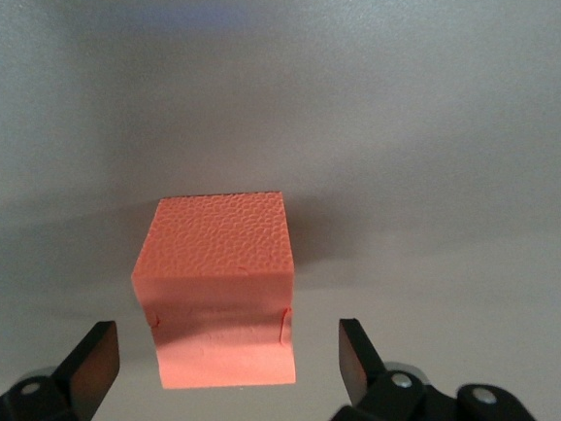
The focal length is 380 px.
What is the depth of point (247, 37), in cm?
15.3
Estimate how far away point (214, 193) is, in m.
0.187
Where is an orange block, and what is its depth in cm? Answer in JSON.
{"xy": [214, 274], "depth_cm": 14.1}
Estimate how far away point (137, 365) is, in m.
0.246
